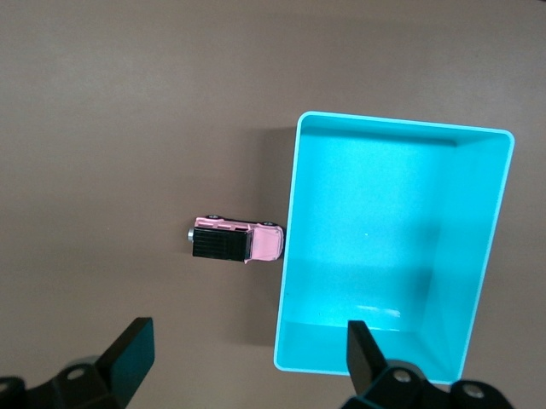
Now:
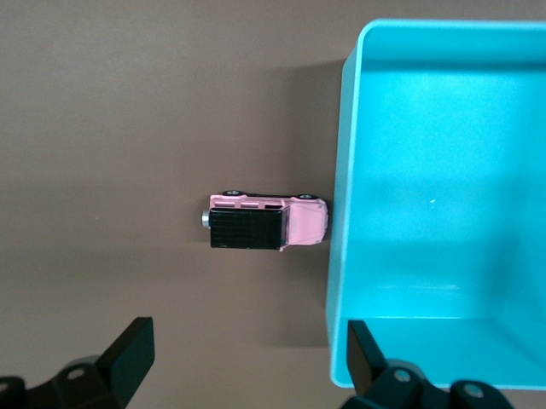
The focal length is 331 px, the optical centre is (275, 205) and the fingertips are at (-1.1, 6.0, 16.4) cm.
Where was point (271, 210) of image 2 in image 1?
[239, 232]
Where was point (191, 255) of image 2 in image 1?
[176, 262]
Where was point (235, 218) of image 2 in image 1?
[212, 235]
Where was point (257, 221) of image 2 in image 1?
[228, 239]
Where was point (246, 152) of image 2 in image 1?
[225, 187]
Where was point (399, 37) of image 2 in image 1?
[330, 120]
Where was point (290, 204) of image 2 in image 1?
[254, 228]
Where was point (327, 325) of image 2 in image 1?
[277, 326]
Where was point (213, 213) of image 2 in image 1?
[196, 230]
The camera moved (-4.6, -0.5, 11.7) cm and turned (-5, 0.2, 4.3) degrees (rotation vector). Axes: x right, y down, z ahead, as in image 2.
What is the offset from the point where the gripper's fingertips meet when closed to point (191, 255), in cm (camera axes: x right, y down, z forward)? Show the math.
Match in image 1: (176, 262)
Lens distortion: small
Corrected for the turn = (176, 262) rotated by (5, -0.2, -4.3) degrees = (179, 240)
Shift in y = 240 - 255 = -15 px
Pixels from centre = 240 - 205 = 35 px
Depth = (focal length * move down - pixels from centre * move ahead) / shift = (331 * (-0.5) - 35 * 11.7) / (-15) = (-165.5 - 409.5) / (-15) = -575 / (-15) = 38.3 cm
Right of the camera = (x - centre x) * depth / focal length = (191 - 275) * 38.3 / 331 = -9.7 cm
Down from the camera = (y - centre y) * depth / focal length = (255 - 205) * 38.3 / 331 = 5.8 cm
Offset = (right, down, depth) - fingertips = (-9.7, 5.8, 38.3) - (-1.1, 6.0, 16.4) = (-8.6, -0.2, 21.9) cm
Would the fingertips close on that exact spot? no
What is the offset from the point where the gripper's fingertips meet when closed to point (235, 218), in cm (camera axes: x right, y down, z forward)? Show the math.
Match in image 1: (212, 235)
Lens distortion: small
Corrected for the turn = (212, 235) rotated by (5, -0.2, -4.3) degrees = (212, 211)
Shift in x = 212 - 235 = -23 px
Pixels from centre = 212 - 275 = -63 px
Depth = (focal length * move right - pixels from centre * move ahead) / shift = (331 * (-4.6) - (-63) * 11.7) / (-23) = (-1522.6 - (-737.1)) / (-23) = -785.5 / (-23) = 34.2 cm
Right of the camera = (x - centre x) * depth / focal length = (235 - 275) * 34.2 / 331 = -4.1 cm
Down from the camera = (y - centre y) * depth / focal length = (218 - 205) * 34.2 / 331 = 1.3 cm
Offset = (right, down, depth) - fingertips = (-4.1, 1.3, 34.2) - (-1.1, 6.0, 16.4) = (-3.0, -4.7, 17.8) cm
Would the fingertips close on that exact spot? no
